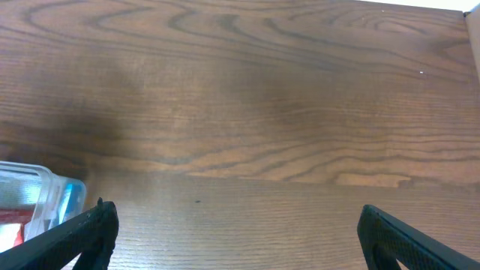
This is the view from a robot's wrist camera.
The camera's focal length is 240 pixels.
I need to know whether the container at (42, 196) is less than 0.7 meters from the hand's fingertips. Yes
